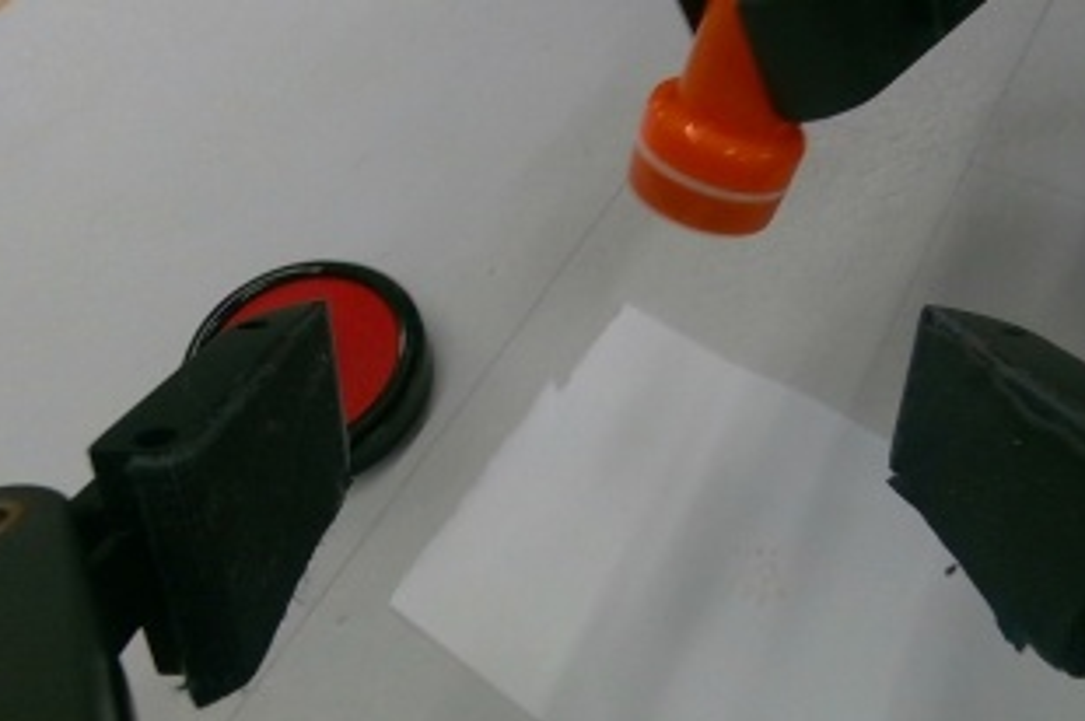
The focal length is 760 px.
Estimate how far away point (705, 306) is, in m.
0.217
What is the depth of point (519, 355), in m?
0.215
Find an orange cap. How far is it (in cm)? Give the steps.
Pixel: (715, 152)
Edges: (655, 89), (798, 155)
Span in the image = sqrt((798 - 655)^2 + (155 - 89)^2) = 157 px
Actual span: about 2.4 cm
Distance from the camera = focal length * actual span / span in the image = 760 * 2.4 / 157 = 11.6 cm
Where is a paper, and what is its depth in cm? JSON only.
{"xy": [680, 579], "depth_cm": 18.0}
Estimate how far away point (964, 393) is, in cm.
7.8
